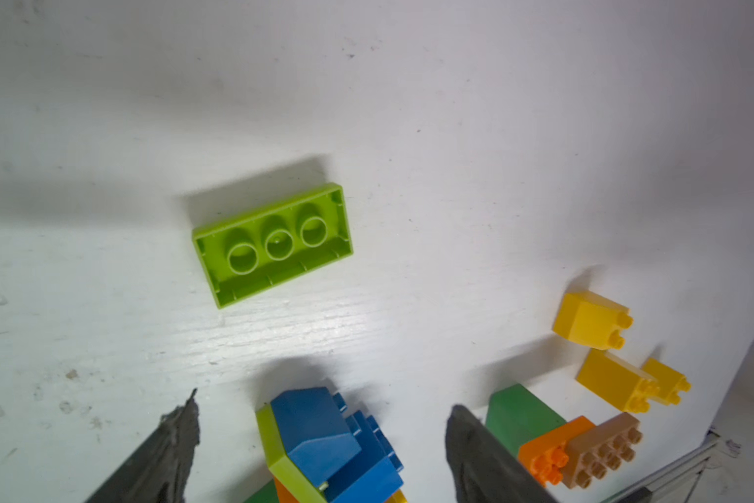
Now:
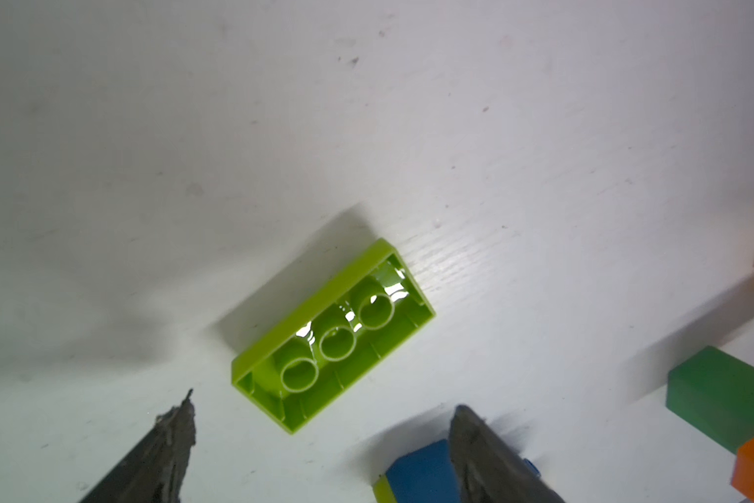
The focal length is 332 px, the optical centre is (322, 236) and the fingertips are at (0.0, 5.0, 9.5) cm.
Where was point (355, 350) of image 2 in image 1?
[290, 256]
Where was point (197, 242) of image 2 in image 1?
[203, 122]
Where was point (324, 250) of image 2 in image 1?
[289, 174]
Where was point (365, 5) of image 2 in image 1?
[368, 26]
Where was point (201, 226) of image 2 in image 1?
[211, 111]
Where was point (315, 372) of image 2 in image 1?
[255, 261]
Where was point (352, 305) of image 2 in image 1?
[297, 221]
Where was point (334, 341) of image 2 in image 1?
[276, 245]
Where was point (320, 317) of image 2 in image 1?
[272, 218]
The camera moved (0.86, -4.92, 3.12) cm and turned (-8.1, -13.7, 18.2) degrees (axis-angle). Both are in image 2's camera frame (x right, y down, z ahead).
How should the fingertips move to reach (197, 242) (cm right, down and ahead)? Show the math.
In image 1: (203, 122)
Lens distortion: small
With the camera's turn undone = (203, 122) rotated by (8.1, 13.7, -18.2) degrees = (246, 108)
Shift in y = 108 − 242 = -134 px
Pixels from centre = 108 − 236 = -128 px
Depth = (focal length × move down − pixels from centre × move ahead) ÷ shift = (332 × (-4.92) − (-128) × 3.12) ÷ (-134) = (-1633.44 − (-399.36)) ÷ (-134) = -1234.08 ÷ (-134) = 9.2 cm
Right of the camera = (x − centre x) × depth ÷ focal length = (197 − 322) × 9.2 ÷ 332 = -3.5 cm
Down from the camera = (y − centre y) × depth ÷ focal length = (242 − 236) × 9.2 ÷ 332 = 0.2 cm
Offset = (right, down, depth) − fingertips = (-3.5, 0.2, 9.2) − (0.0, 5.0, 9.5) = (-3.5, -4.8, -0.3) cm
Is that point where the fingertips would close? no
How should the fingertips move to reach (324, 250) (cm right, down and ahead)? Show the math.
In image 1: (289, 174)
Lens distortion: small
With the camera's turn undone = (289, 174) rotated by (8.1, 13.7, -18.2) degrees = (342, 126)
Shift in y = 126 − 250 = -124 px
Pixels from centre = 126 − 236 = -110 px
Depth = (focal length × move down − pixels from centre × move ahead) ÷ shift = (332 × (-4.92) − (-110) × 3.12) ÷ (-124) = (-1633.44 − (-343.2)) ÷ (-124) = -1290.24 ÷ (-124) = 10.4 cm
Right of the camera = (x − centre x) × depth ÷ focal length = (324 − 322) × 10.4 ÷ 332 = 0.1 cm
Down from the camera = (y − centre y) × depth ÷ focal length = (250 − 236) × 10.4 ÷ 332 = 0.4 cm
Offset = (right, down, depth) − fingertips = (0.1, 0.4, 10.4) − (0.0, 5.0, 9.5) = (0.1, -4.6, 0.9) cm
Is that point where the fingertips would close? no
